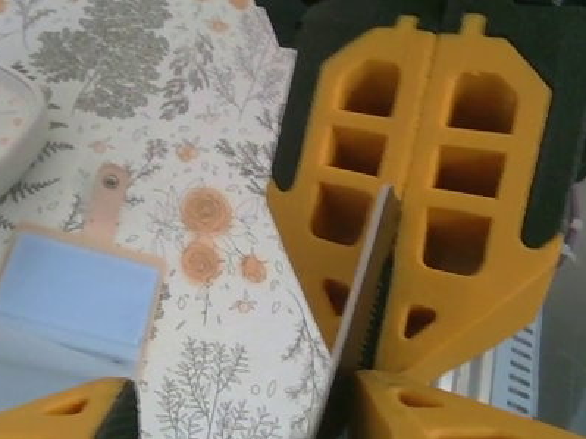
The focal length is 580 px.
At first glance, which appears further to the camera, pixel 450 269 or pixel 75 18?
pixel 75 18

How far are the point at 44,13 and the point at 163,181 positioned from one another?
0.606 ft

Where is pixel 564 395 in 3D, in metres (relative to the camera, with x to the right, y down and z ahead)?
(0.205, 0.133, 0.469)

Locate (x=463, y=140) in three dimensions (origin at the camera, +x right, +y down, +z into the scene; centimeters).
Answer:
(2.9, -1.4, 10.1)

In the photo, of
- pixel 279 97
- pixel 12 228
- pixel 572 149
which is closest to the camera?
pixel 572 149

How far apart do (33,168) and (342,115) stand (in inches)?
13.61

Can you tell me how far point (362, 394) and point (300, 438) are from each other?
31.0 cm

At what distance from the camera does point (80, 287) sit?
0.351m

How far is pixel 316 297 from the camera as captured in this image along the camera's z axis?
108 mm

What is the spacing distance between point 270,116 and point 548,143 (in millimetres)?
407

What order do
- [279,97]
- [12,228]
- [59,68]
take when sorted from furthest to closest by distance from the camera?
[279,97] → [59,68] → [12,228]

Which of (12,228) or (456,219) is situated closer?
(456,219)

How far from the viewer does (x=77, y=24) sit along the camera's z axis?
46.5cm

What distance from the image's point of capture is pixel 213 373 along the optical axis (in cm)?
37.6

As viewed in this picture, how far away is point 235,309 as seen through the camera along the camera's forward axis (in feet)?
1.319

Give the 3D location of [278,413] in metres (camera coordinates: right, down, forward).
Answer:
(-0.010, 0.125, 0.380)

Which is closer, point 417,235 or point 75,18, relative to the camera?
point 417,235

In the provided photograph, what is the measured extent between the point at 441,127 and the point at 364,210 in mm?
21

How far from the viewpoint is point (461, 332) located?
0.327 ft

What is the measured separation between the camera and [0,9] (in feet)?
1.459

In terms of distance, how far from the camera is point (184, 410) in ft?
1.181

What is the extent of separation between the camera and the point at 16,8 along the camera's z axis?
0.451m

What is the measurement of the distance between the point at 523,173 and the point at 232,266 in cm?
33.1
